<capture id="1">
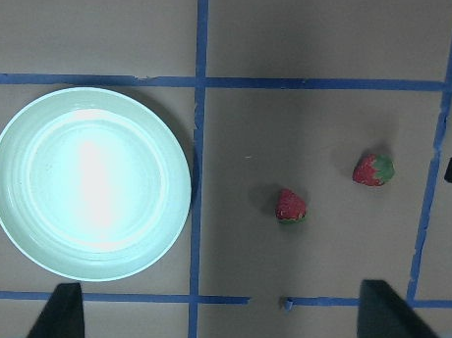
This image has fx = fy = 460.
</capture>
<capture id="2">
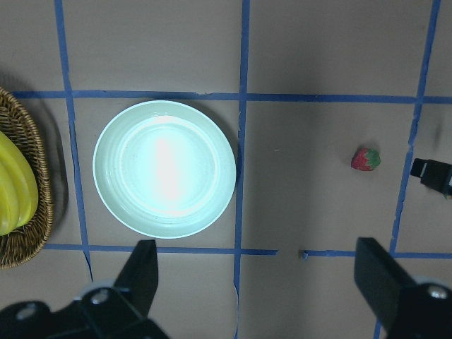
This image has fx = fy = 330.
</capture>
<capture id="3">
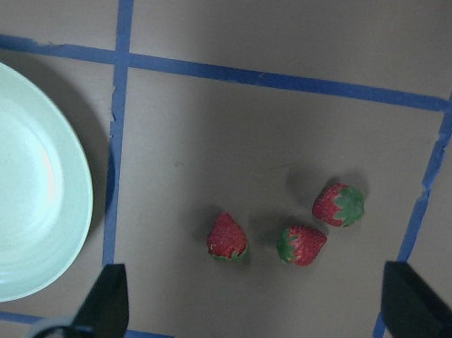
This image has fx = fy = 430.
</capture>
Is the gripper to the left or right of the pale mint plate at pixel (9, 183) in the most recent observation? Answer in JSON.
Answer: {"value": "right"}
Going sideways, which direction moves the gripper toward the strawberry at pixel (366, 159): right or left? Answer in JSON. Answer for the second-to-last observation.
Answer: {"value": "right"}
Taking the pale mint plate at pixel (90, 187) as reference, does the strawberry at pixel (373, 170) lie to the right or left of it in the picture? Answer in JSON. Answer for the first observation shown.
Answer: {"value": "right"}
